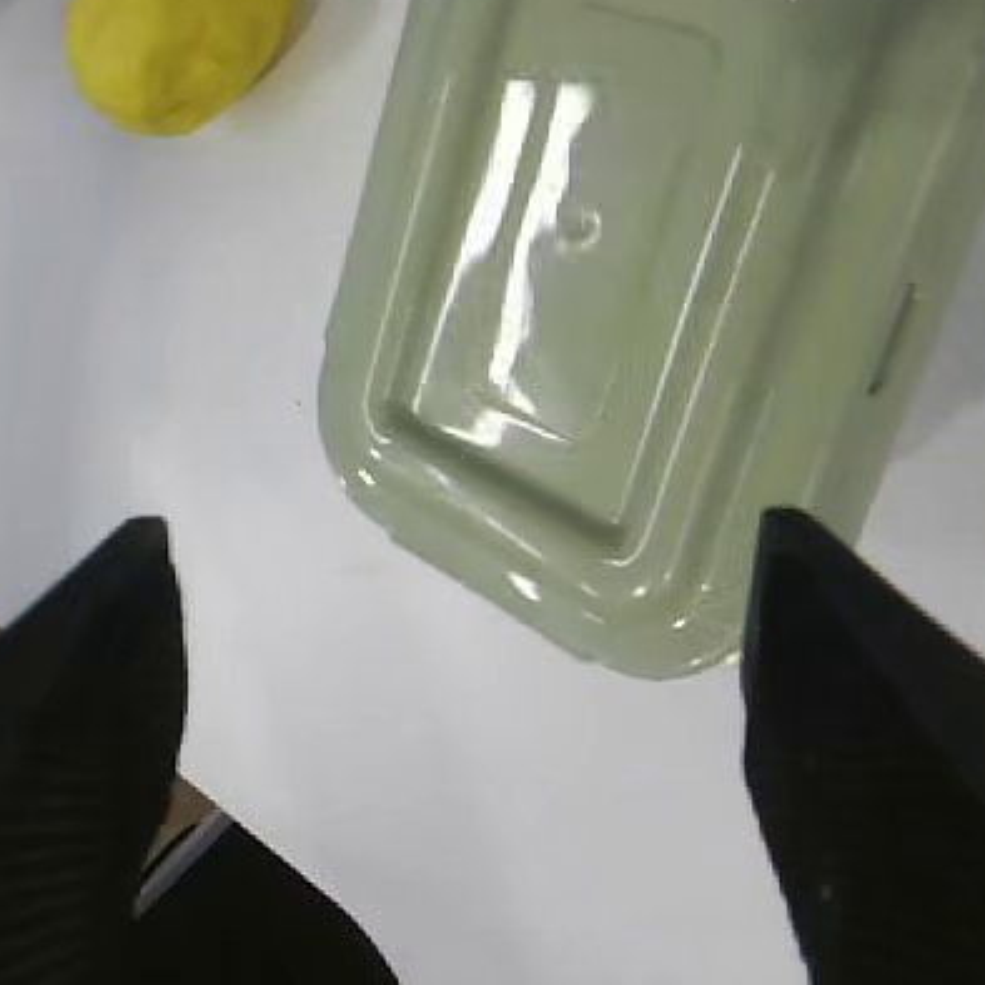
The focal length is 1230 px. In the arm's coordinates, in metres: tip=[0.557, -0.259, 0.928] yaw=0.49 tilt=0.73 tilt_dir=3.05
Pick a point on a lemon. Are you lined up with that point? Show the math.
Lemon: at (176, 13)
Spot straight below the gripper: (791, 471)
Error right in the image: about -0.157 m
Error up in the image: about 0.095 m
Image right, in the arm's axes = (cos(yaw), sin(yaw)) = (cos(0.49), sin(0.49)) = (0.882, 0.471)
Image up, in the arm's axes = (-sin(yaw), cos(yaw)) = (-0.471, 0.882)
Move = error right * image right + error up * image up = -0.157 * (0.882, 0.471) + 0.095 * (-0.471, 0.882) = (-0.183, 0.010) m
Goal = tip + move = (0.557, -0.259) + (-0.183, 0.010) = (0.374, -0.249) m
Length of the move = sqrt((-0.183)^2 + 0.010^2) = 0.183 m
Lined up (within 0.02 m)? 0.183 >= 0.02, so no
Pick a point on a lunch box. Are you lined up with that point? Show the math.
Lunch box: at (662, 231)
Spot straight below the gripper: (791, 471)
Error right in the image: about -0.021 m
Error up in the image: about 0.039 m
Image right, in the arm's axes = (cos(yaw), sin(yaw)) = (cos(0.49), sin(0.49)) = (0.882, 0.471)
Image up, in the arm's axes = (-sin(yaw), cos(yaw)) = (-0.471, 0.882)
Move = error right * image right + error up * image up = -0.021 * (0.882, 0.471) + 0.039 * (-0.471, 0.882) = (-0.037, 0.025) m
Goal = tip + move = (0.557, -0.259) + (-0.037, 0.025) = (0.520, -0.234) m
Length of the move = sqrt((-0.037)^2 + 0.025^2) = 0.045 m
Lined up (within 0.02 m)? 0.045 >= 0.02, so no
